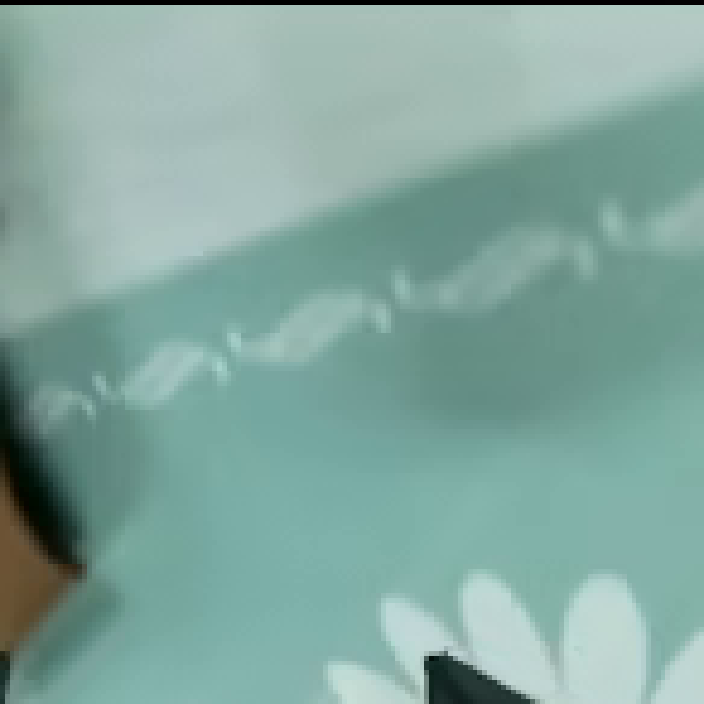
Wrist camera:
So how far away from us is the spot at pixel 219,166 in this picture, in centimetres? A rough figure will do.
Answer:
21 cm
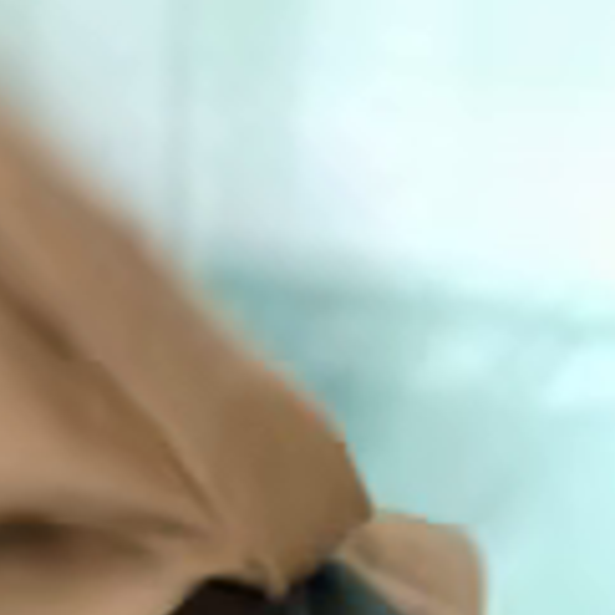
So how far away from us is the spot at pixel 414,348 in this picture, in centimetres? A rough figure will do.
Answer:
31 cm
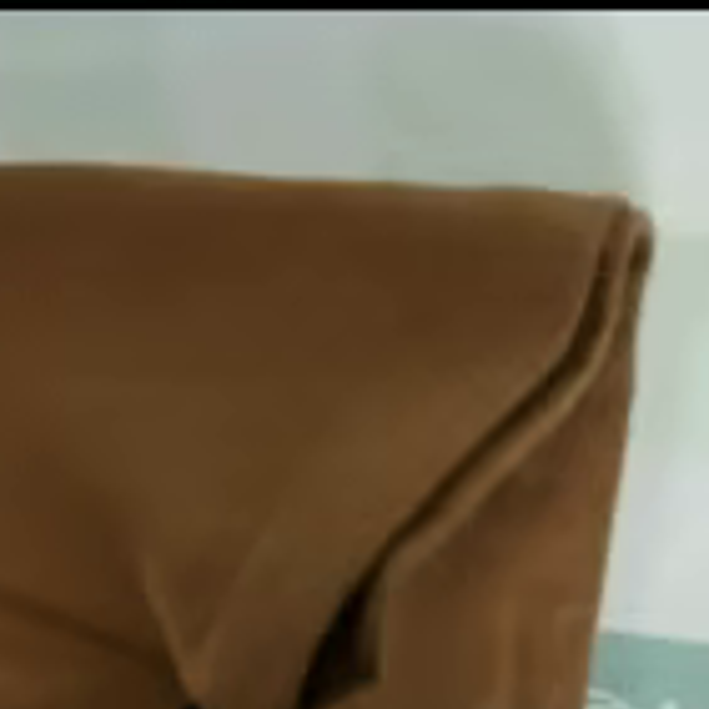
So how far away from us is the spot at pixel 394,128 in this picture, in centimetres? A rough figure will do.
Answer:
22 cm
